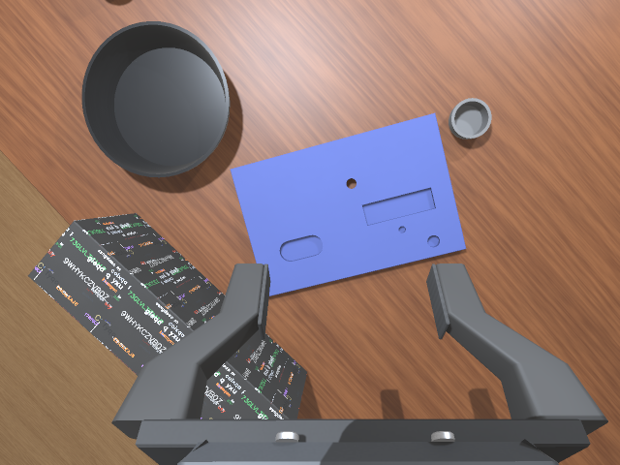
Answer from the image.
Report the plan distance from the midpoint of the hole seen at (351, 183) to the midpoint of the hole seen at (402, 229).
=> 6.5 cm.
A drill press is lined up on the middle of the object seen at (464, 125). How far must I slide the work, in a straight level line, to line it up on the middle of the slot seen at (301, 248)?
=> 19.5 cm.
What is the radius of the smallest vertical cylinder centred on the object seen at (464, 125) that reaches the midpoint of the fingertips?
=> 14.1 cm.
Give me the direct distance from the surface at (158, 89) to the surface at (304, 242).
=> 20.5 cm.
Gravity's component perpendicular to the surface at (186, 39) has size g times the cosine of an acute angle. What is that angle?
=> 73°.
